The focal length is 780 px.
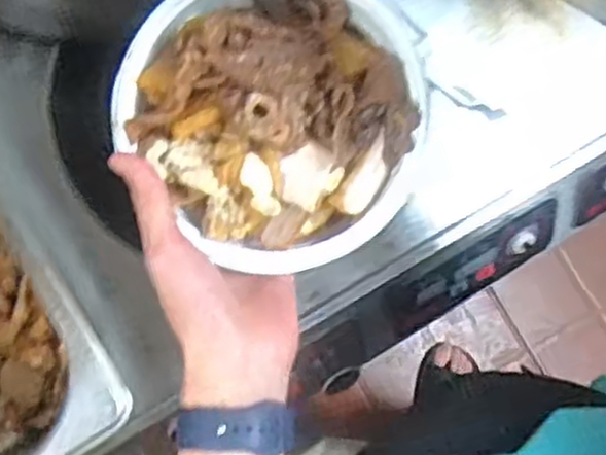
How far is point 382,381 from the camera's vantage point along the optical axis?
1.400 meters

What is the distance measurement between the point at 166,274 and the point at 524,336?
1189 mm

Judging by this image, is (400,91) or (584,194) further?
(584,194)

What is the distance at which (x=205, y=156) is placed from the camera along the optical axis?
42.6cm

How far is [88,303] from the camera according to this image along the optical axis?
24.77 inches

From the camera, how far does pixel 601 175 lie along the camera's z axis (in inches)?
24.44

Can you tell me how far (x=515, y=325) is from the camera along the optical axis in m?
1.475

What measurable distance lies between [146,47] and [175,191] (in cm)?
8.2

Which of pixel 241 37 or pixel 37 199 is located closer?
pixel 241 37

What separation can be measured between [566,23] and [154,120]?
1.162 ft

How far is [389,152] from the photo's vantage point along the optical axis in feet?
1.429

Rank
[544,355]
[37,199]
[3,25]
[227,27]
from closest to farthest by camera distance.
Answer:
[227,27], [3,25], [37,199], [544,355]

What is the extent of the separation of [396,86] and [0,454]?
0.360m

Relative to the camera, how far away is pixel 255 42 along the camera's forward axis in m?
0.398

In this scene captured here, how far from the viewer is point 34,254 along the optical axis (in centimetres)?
41.0

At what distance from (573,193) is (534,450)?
275mm

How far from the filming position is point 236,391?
40.2 cm

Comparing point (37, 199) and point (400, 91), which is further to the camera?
point (37, 199)

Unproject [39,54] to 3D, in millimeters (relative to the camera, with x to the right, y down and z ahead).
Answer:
(-199, -131, 578)

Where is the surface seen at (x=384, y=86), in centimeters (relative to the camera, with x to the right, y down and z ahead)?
(4.5, -7.8, 43.0)

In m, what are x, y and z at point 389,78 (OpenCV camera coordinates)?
(0.048, -0.083, 0.429)

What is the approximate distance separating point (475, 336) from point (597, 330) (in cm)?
23.4

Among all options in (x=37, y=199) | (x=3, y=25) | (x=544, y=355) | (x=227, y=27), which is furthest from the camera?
(x=544, y=355)
